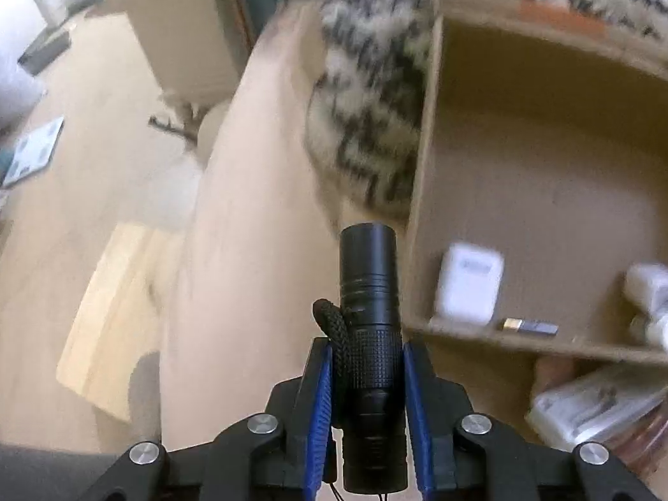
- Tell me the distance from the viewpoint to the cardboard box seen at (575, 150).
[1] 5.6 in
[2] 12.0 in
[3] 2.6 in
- 2
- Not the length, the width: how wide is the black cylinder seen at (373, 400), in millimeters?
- 16 mm
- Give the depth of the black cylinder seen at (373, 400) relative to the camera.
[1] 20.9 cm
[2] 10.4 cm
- 2
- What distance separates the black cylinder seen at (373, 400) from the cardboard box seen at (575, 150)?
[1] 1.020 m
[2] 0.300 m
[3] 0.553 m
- 2
